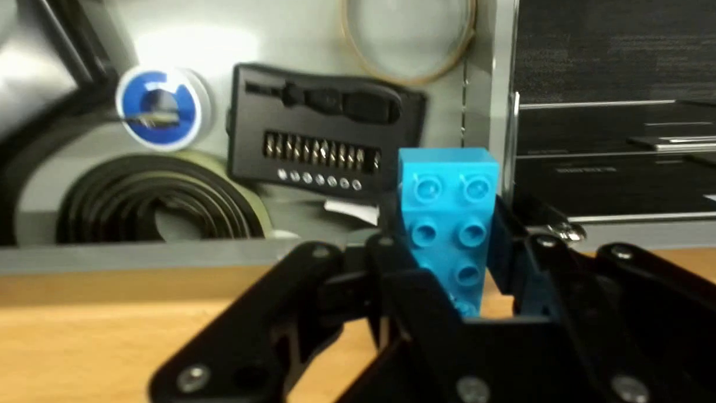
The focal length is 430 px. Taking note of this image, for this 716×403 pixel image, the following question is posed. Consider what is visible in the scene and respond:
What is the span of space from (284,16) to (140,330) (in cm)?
21.2

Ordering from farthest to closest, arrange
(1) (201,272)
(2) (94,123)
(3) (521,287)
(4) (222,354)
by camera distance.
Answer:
(2) (94,123) → (1) (201,272) → (3) (521,287) → (4) (222,354)

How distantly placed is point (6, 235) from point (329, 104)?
0.861 ft

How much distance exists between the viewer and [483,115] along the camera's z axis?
26.7 cm

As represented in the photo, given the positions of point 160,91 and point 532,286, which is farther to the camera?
point 160,91

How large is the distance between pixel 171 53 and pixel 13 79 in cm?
9.3

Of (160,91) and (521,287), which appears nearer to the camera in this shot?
(521,287)

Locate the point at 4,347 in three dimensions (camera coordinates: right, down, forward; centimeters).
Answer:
(-15.4, 6.4, 19.0)

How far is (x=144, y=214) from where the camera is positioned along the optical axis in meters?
0.31

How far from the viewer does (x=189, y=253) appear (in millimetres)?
234

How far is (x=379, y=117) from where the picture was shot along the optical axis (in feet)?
0.96

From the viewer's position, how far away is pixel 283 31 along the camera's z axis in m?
0.29

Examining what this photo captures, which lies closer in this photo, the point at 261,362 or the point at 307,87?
the point at 261,362

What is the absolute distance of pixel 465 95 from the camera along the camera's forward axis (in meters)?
0.30

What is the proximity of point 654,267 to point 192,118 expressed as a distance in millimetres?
272

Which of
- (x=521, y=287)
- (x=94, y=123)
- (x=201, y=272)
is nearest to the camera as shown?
(x=521, y=287)

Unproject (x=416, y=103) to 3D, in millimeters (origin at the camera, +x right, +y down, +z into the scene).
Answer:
(40, -67, 293)

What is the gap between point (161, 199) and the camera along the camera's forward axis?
0.31m

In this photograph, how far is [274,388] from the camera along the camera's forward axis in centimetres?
8.4

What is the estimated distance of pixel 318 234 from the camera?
32.9 cm

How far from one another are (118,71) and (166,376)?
0.29 meters

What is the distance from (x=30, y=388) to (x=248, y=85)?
7.92 inches

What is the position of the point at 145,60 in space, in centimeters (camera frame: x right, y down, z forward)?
(-14.6, -9.7, 29.8)
